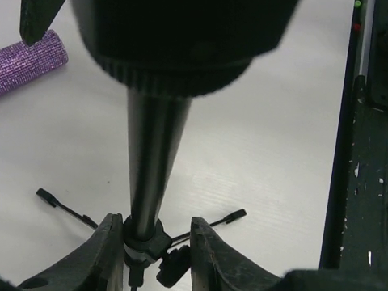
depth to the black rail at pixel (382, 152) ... 356mm
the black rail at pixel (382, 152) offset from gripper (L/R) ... Right 252mm
